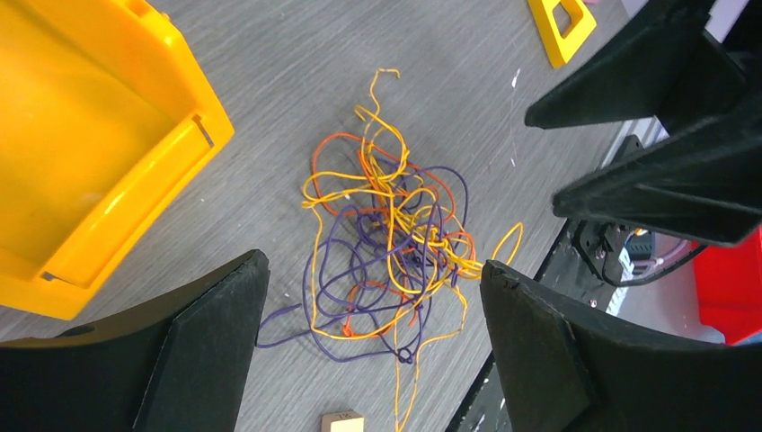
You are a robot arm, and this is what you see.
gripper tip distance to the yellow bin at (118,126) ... 16.7 cm
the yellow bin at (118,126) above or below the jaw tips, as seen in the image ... above
